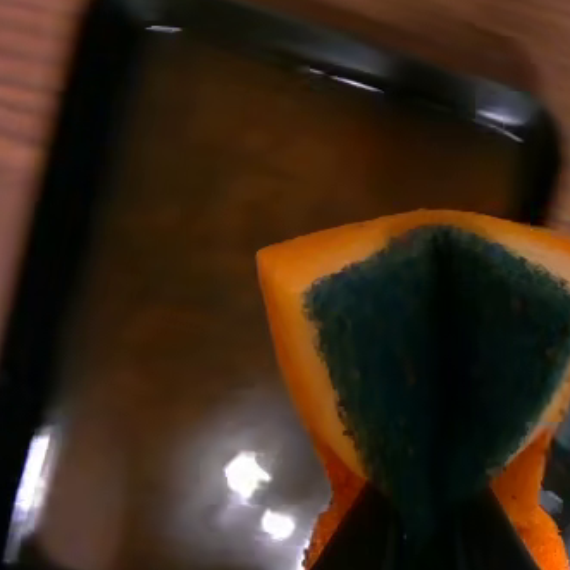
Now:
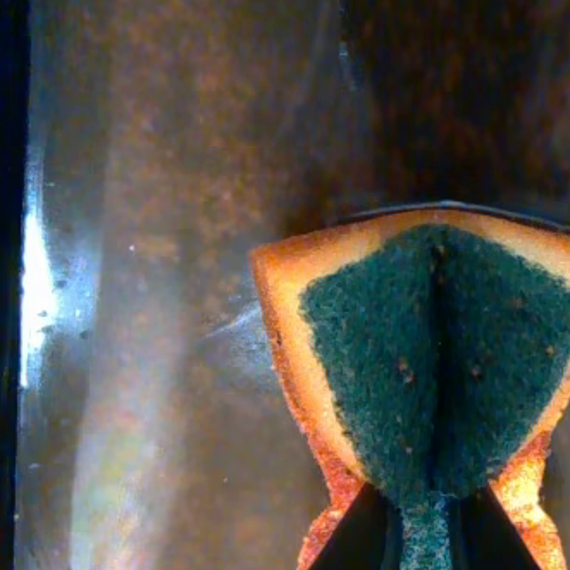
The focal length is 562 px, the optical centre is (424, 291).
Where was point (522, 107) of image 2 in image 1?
[280, 214]
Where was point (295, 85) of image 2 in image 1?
[191, 209]
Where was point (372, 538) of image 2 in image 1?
on the gripper
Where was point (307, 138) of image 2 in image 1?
[196, 228]
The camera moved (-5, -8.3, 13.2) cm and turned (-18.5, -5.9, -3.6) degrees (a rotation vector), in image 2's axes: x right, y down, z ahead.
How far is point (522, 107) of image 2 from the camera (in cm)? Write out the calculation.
Match in image 1: (280, 214)
Lens distortion: small
Without the rotation = (280, 214) rotated by (18.5, 5.9, 3.6) degrees = (340, 9)
Parallax in x = 340 - 522 = -182 px
Pixels from centre = 340 - 424 = -84 px
Depth = (focal length × move right - pixels from centre × move ahead) / parallax = (562 × (-5) - (-84) × 13.2) / (-182) = (-2810 - (-1108.8)) / (-182) = -1701.2 / (-182) = 9.3 cm
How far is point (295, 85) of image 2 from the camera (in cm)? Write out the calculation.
Match in image 1: (191, 209)
Lens distortion: small
Without the rotation = (191, 209) rotated by (18.5, 5.9, 3.6) degrees = (247, 0)
Parallax in y = 0 - 85 = -85 px
Pixels from centre = 0 - 291 = -291 px
Depth = (focal length × move down - pixels from centre × move ahead) / parallax = (562 × (-8.3) - (-291) × 13.2) / (-85) = (-4664.6 - (-3841.2)) / (-85) = -823.4 / (-85) = 9.7 cm
